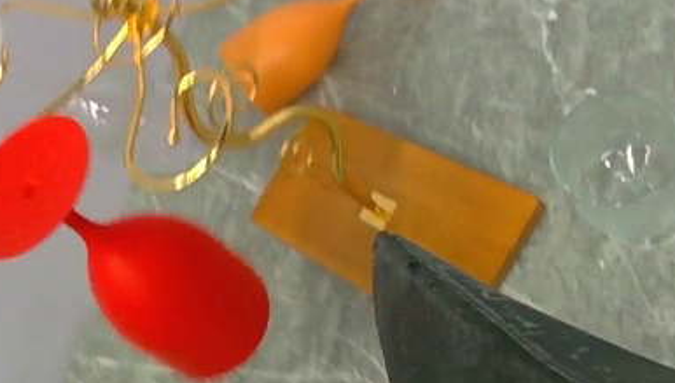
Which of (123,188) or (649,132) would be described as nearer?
(649,132)

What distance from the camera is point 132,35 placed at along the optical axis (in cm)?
36.8

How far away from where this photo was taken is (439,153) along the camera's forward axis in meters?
0.63

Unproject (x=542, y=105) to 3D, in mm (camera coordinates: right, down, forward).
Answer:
(150, -65, 609)

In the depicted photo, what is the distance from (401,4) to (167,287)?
43.2cm

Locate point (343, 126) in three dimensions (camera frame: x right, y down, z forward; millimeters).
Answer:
(3, -56, 660)

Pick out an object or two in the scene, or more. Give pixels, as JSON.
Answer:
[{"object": "red wine glass", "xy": [168, 291]}]

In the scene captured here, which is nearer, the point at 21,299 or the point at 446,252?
the point at 446,252

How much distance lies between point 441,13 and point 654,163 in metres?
0.21

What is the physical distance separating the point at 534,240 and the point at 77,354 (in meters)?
0.44

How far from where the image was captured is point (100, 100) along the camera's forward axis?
2.401ft

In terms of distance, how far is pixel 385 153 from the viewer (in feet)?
2.08

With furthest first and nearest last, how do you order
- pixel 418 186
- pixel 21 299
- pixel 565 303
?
pixel 21 299
pixel 418 186
pixel 565 303

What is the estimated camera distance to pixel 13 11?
2.082ft

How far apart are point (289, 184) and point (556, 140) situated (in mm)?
213

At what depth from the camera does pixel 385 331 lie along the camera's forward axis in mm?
145

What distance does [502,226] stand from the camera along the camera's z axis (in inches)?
22.46

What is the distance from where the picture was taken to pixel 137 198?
2.516 feet
